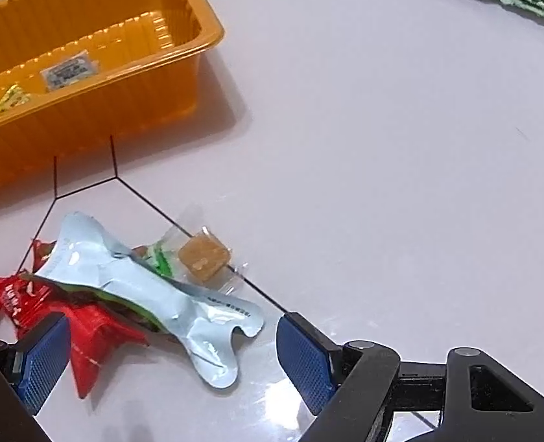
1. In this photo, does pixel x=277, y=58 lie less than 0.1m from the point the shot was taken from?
No.
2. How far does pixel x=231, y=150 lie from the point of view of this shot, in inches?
Around 12.0in.
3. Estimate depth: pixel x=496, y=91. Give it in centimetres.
Around 30.4cm.
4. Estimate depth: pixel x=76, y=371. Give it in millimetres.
Around 205mm.
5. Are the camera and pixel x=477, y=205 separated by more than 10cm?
Yes.
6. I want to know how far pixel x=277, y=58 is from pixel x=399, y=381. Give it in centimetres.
Around 30.6cm.
